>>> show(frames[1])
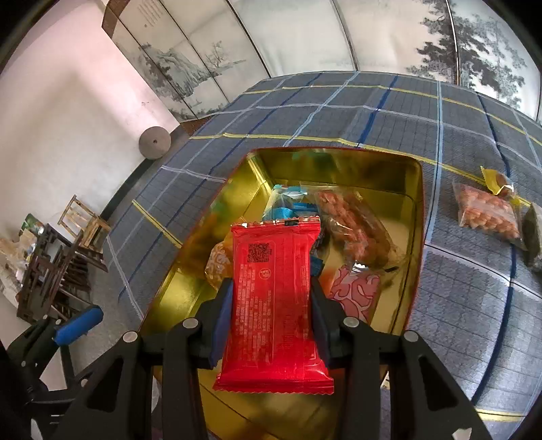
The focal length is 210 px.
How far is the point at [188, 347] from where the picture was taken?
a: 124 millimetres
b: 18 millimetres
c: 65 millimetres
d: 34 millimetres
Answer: c
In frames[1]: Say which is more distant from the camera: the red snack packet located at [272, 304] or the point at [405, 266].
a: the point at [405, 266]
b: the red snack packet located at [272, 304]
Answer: a
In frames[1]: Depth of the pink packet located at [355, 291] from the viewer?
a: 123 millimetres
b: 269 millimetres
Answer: a
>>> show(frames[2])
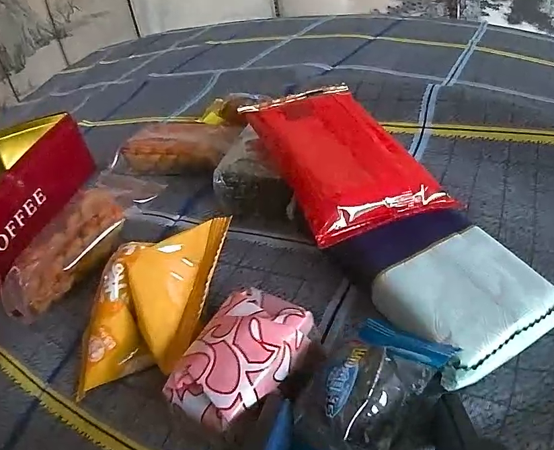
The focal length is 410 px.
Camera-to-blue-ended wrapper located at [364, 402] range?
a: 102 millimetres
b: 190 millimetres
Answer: a
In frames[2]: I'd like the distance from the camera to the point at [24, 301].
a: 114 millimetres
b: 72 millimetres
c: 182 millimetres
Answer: c
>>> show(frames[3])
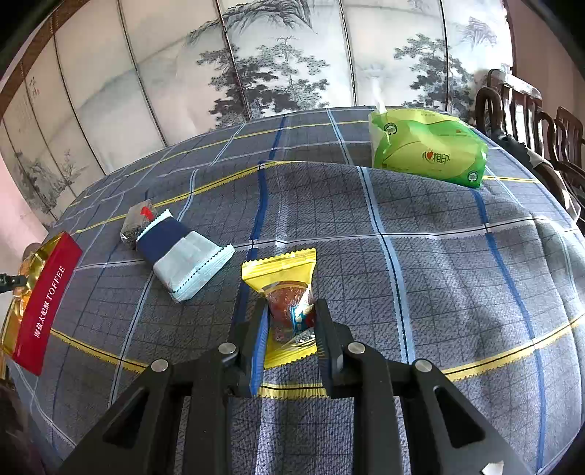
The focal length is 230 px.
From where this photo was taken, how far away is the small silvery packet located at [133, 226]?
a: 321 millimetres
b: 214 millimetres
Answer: b
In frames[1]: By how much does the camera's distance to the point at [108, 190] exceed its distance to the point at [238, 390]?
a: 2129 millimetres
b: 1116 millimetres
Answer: a
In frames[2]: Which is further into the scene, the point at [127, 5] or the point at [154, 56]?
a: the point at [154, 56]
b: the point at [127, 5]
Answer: b
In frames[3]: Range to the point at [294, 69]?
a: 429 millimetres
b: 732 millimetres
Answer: b
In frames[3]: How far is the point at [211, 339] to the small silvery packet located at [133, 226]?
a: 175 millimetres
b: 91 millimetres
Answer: a
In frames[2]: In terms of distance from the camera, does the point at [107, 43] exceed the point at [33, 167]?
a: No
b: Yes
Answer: b
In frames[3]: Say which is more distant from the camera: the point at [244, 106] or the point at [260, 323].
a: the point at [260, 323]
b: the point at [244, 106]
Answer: b
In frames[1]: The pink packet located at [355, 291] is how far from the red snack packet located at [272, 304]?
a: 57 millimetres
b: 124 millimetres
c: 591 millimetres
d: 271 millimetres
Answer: a
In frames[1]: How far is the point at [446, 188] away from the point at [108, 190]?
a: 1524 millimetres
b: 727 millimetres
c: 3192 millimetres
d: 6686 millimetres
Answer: c
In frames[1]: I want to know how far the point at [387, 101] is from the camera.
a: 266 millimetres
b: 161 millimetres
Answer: a
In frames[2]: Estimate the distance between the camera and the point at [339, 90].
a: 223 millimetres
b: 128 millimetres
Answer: a
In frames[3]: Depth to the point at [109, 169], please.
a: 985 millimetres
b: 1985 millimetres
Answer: a
